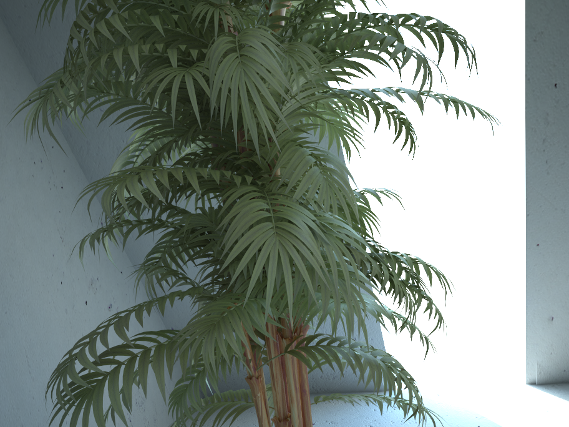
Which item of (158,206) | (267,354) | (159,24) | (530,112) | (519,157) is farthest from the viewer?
(519,157)

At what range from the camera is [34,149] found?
2.10 metres

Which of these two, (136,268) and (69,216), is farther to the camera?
(136,268)

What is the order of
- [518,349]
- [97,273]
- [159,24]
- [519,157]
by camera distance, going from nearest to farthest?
[159,24], [519,157], [97,273], [518,349]

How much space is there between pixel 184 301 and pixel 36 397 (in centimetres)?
95

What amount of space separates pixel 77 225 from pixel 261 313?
1.60m

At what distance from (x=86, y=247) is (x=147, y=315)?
577 millimetres

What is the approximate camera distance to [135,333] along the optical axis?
2624 mm

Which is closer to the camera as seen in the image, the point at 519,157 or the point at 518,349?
the point at 519,157

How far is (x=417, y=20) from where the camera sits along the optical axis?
101cm

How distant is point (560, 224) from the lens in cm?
223

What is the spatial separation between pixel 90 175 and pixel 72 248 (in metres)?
0.34

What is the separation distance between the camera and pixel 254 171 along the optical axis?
1.16 metres

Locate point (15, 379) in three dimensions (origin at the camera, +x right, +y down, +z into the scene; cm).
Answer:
(-91, 56, 186)

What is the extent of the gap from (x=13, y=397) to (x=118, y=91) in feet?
4.24

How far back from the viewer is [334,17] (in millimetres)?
1120

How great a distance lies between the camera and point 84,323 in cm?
226

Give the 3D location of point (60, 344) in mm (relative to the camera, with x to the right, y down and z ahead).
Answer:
(-856, 503, 2104)

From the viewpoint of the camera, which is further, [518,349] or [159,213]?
[518,349]

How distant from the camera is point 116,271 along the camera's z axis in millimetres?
2544

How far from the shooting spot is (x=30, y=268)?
1997mm

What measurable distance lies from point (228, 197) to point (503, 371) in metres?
2.41

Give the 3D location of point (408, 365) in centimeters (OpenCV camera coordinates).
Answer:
(73, 89, 325)
